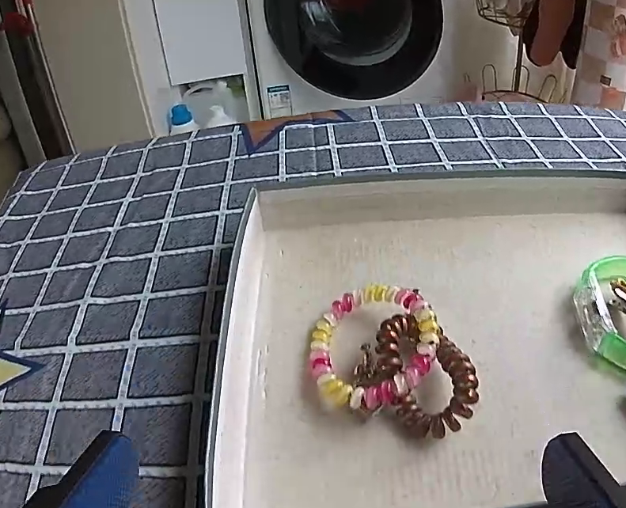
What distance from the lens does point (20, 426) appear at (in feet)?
0.729

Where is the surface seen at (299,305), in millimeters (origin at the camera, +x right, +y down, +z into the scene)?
(-7, 29, 269)

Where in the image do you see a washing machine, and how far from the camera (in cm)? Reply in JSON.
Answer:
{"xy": [350, 0], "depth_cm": 117.5}

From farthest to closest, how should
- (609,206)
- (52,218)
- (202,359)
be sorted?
(52,218) → (609,206) → (202,359)

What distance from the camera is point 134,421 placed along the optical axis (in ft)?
0.729

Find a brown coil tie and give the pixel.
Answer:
[449, 396]

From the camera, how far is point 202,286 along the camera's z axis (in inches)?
11.57

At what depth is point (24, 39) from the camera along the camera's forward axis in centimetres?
92.3

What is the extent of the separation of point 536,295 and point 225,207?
0.224 meters

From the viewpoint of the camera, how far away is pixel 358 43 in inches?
49.16

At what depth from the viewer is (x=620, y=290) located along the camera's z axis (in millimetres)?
231

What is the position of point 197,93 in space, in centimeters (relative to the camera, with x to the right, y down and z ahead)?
(-36.2, -50.3, 144.4)

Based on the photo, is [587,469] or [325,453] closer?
[587,469]

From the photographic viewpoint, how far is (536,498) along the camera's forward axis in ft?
0.552

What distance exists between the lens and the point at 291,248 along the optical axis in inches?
12.14

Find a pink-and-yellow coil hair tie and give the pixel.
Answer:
(331, 360)

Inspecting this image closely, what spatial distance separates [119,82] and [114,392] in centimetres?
101.2

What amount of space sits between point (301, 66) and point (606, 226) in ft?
3.887

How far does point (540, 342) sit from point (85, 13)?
1113 mm

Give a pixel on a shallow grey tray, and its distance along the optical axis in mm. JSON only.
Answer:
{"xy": [233, 308], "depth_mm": 238}

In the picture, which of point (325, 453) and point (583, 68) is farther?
point (583, 68)
